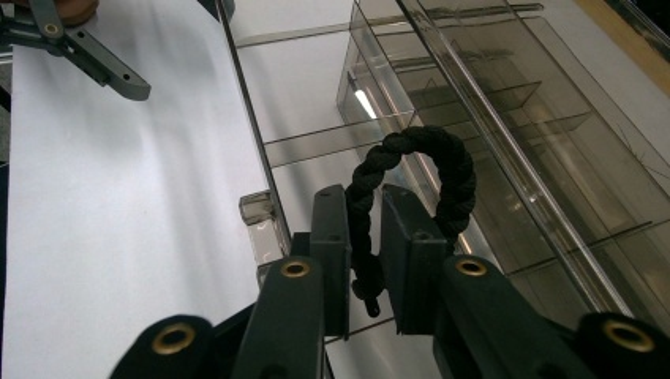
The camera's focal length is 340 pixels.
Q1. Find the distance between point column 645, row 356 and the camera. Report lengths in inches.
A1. I'd estimate 1.9 in.

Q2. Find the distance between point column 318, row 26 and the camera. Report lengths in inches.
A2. I'd estimate 11.4 in.

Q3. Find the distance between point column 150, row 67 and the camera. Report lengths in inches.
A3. I'd estimate 9.6 in.

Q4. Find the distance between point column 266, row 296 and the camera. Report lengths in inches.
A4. I'd estimate 2.4 in.

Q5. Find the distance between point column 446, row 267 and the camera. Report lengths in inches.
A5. I'd estimate 2.7 in.

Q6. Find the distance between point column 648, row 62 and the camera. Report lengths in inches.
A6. I'd estimate 13.4 in.

